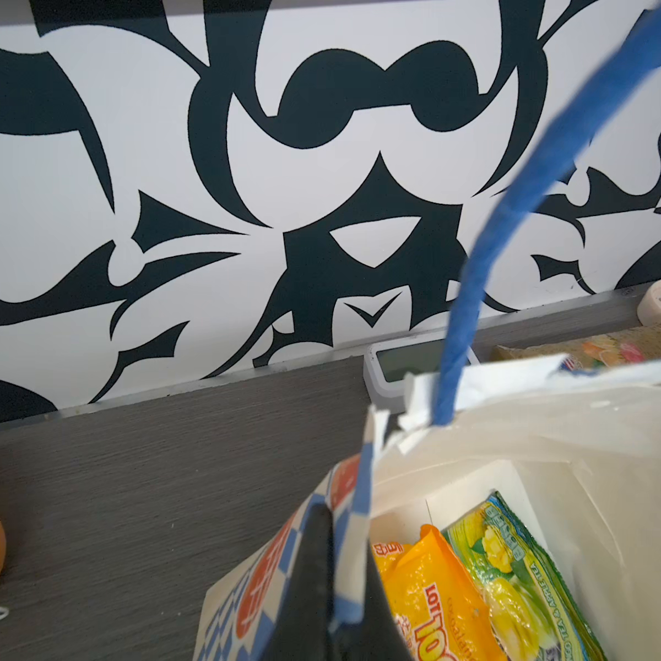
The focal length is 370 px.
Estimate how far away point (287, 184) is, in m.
0.407
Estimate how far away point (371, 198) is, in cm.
44.4
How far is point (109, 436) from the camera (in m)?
0.444
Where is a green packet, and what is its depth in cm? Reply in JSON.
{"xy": [535, 618], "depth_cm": 24.5}
